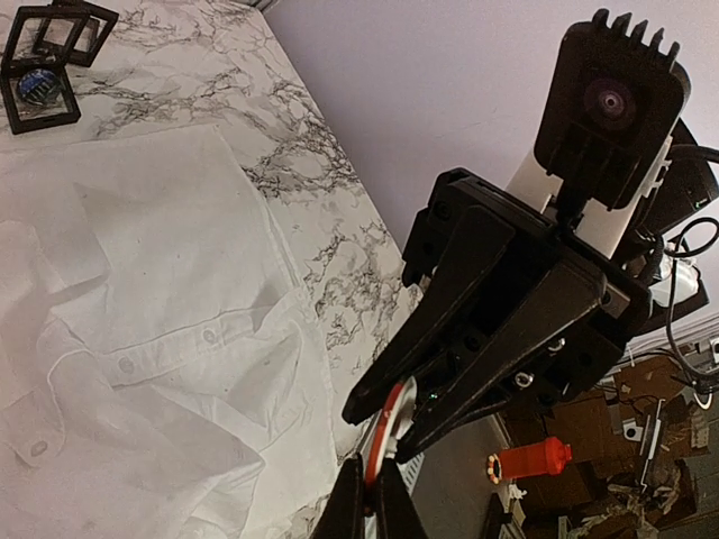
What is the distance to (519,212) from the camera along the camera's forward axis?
13.2 centimetres

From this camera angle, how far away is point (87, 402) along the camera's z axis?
139mm

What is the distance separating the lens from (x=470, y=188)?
0.14 metres

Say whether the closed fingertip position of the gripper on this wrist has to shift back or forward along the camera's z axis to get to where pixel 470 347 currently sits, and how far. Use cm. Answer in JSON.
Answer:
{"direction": "forward", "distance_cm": 6.0}

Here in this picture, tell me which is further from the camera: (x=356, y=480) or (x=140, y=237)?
(x=140, y=237)

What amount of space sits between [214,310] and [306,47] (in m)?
0.60

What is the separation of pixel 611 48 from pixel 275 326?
361 mm

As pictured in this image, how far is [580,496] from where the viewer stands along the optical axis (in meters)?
2.41

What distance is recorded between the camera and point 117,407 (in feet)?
0.48

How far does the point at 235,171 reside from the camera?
1.371 feet

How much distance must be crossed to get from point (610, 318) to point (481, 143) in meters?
0.58

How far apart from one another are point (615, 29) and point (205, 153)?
408mm

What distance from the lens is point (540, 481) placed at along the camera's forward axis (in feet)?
8.18

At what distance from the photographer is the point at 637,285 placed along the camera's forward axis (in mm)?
116

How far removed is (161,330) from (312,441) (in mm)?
196

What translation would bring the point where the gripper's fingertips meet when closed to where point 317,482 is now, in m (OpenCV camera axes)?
(-0.053, 0.164, 0.265)

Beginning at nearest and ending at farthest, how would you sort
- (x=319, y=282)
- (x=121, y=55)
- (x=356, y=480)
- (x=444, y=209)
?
(x=356, y=480) < (x=444, y=209) < (x=121, y=55) < (x=319, y=282)

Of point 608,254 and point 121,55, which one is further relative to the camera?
point 121,55

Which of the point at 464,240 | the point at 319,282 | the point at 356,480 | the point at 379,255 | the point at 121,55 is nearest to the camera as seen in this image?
the point at 356,480

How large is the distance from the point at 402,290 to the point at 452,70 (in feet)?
1.35

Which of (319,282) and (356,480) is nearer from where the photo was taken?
(356,480)

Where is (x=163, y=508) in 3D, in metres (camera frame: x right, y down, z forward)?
(-0.065, 0.074, 0.093)

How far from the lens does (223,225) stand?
378 mm

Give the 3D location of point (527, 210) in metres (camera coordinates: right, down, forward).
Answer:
(0.062, -0.026, 0.137)

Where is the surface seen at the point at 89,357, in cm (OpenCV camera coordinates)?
(-15.2, 4.4, 16.6)

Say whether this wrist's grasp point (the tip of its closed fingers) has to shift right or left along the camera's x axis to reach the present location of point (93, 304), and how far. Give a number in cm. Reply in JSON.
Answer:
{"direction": "left", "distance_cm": 18.4}

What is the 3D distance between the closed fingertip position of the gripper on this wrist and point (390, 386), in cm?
2.5
